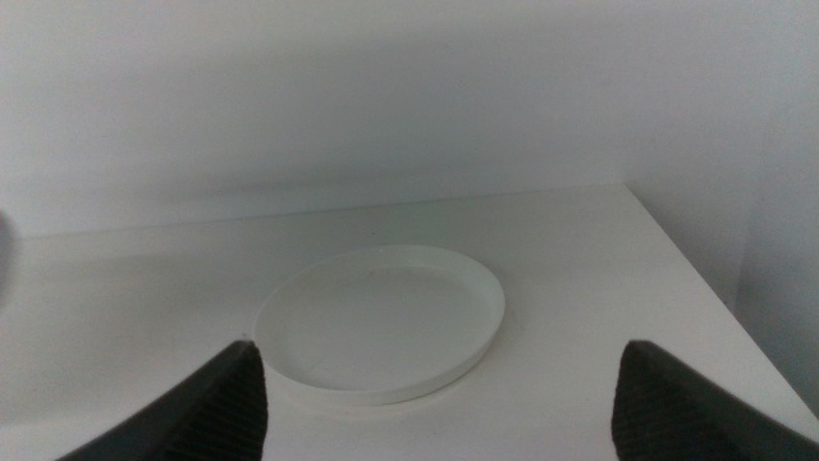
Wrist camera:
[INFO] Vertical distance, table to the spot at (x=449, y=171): 4 cm.
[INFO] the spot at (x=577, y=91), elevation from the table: 11 cm.
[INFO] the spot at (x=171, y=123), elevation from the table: 12 cm.
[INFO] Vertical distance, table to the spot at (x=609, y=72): 13 cm.
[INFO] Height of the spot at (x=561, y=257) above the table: 0 cm.
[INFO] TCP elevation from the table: 18 cm.
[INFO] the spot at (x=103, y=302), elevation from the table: 0 cm.
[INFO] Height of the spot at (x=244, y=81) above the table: 15 cm.
